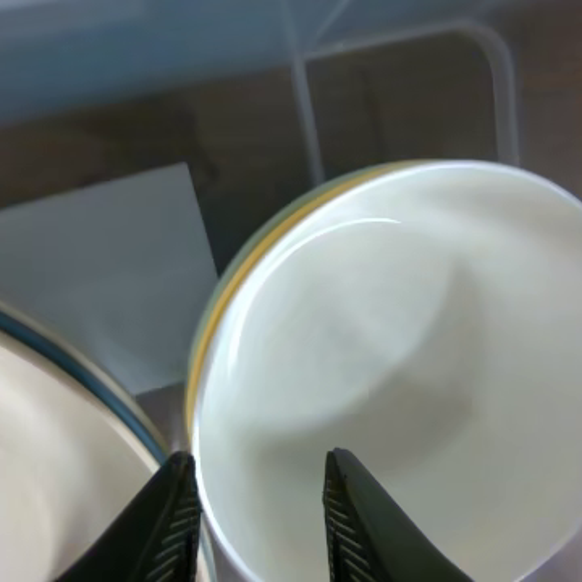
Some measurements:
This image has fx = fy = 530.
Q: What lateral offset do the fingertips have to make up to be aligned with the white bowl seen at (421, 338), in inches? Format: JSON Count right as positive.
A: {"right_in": 1.9}
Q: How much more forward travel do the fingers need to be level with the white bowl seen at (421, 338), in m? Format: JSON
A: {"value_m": 0.068}
